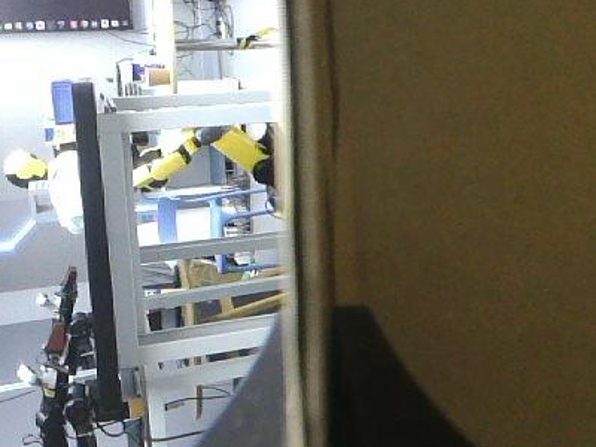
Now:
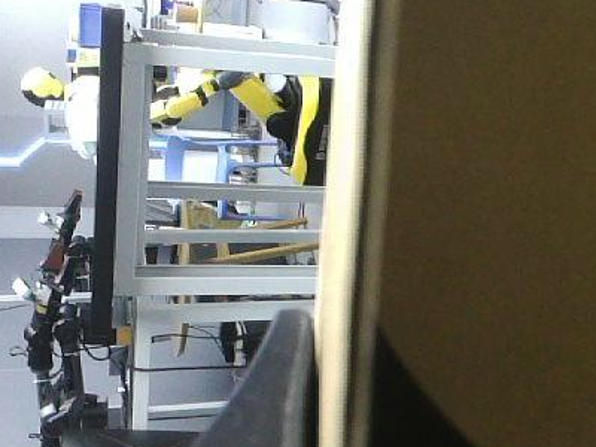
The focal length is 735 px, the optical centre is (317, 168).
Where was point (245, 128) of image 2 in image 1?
[233, 180]
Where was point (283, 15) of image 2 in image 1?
[255, 64]
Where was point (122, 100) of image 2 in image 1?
[103, 171]
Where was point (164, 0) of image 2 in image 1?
[135, 66]
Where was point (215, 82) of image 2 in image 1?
[196, 139]
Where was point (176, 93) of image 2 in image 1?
[159, 155]
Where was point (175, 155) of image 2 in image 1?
[167, 216]
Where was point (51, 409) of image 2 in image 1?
out of view
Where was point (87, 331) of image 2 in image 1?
[98, 408]
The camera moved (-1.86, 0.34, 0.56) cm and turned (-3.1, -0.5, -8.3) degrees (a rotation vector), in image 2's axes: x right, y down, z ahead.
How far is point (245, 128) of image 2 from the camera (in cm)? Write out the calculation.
In image 1: (233, 180)
Lens distortion: small
Without the rotation = (233, 180) rotated by (3.1, 0.5, 8.3) degrees = (241, 129)
Disparity in x = 241 - 245 = -4 px, too small to triangulate
Depth by eye: about 468.4 cm
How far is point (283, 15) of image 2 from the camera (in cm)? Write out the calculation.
In image 1: (255, 64)
Lens distortion: small
Without the rotation = (255, 64) rotated by (3.1, 0.5, 8.3) degrees = (280, 16)
Disparity in x = 280 - 283 = -3 px, too small to triangulate
Depth by eye: about 488.0 cm
